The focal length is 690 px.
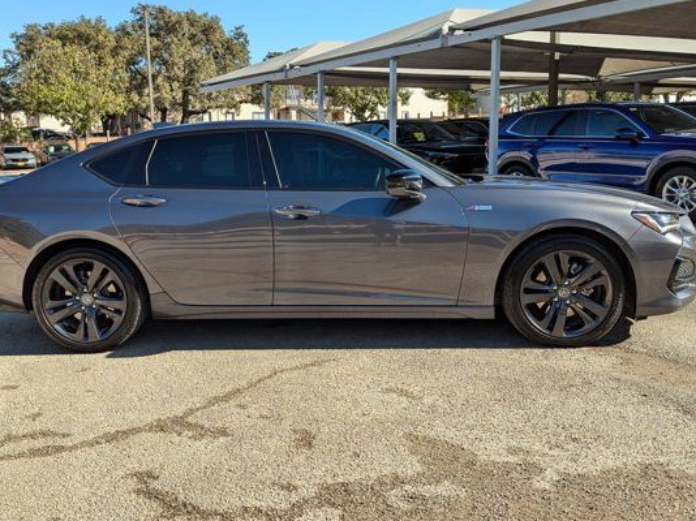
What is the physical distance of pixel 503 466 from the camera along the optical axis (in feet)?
9.92

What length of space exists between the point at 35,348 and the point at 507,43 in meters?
10.6

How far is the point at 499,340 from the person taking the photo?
4.69 m

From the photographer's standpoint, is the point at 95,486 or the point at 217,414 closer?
the point at 95,486

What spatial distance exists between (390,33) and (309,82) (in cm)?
845

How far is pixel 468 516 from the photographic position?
2.65 metres

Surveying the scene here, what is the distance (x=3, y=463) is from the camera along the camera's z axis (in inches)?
120

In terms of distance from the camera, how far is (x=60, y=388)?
3.93 m

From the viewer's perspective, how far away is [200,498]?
9.06 feet

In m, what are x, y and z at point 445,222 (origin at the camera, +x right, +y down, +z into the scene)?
(0.62, -0.25, 4.41)

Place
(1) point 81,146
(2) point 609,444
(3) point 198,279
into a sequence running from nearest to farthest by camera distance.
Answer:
(2) point 609,444 → (3) point 198,279 → (1) point 81,146

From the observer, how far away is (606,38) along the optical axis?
14.0 metres

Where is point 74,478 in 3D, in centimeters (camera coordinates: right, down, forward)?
(-116, 93, 291)

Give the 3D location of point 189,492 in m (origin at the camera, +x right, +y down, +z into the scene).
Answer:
(-0.65, 0.95, 2.80)

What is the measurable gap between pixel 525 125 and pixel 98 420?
9.42 m

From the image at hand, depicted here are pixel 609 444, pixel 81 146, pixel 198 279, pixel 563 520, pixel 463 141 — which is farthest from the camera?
pixel 81 146

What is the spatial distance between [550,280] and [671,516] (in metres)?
2.05

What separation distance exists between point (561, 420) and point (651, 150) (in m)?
7.44

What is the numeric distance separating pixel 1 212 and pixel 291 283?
1.97 m

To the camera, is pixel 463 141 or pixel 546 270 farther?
pixel 463 141

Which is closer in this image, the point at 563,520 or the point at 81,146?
the point at 563,520

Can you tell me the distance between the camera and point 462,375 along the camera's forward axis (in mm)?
4056

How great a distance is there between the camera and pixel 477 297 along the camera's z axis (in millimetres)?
4474
